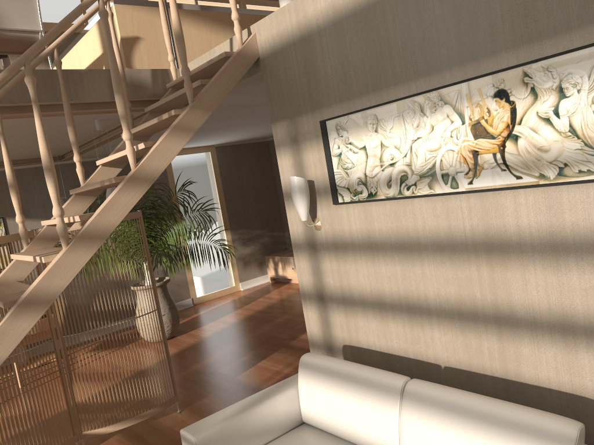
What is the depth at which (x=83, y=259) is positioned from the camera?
2573mm

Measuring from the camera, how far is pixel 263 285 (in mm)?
8551

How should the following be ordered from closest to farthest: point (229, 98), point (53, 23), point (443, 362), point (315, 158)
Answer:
point (443, 362), point (315, 158), point (229, 98), point (53, 23)

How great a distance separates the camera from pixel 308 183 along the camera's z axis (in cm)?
315

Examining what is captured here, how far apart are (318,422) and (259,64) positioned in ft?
7.14

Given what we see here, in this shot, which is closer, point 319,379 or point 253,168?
point 319,379

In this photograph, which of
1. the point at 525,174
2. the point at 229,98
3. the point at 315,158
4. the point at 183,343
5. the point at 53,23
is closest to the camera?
the point at 525,174

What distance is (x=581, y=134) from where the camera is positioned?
1.89 metres

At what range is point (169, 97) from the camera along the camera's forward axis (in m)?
3.43

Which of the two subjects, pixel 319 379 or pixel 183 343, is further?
pixel 183 343

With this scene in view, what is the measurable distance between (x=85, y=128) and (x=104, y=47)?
0.92 meters

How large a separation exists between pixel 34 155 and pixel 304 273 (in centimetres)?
452

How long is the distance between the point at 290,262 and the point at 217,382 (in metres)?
3.65

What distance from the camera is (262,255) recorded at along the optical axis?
874 centimetres

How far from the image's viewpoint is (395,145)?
8.39ft

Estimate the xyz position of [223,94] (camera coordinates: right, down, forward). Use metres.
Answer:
(-0.45, -0.78, 3.11)

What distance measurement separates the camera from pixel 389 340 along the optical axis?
287 cm

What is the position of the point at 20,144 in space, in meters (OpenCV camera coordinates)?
(-2.79, -0.79, 5.18)

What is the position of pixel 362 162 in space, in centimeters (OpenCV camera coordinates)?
(35, -32, 275)

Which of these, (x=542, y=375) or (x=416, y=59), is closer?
(x=542, y=375)

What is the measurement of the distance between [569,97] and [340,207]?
1.36 m

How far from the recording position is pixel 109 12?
3636 millimetres

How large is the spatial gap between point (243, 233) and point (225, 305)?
1.43 metres
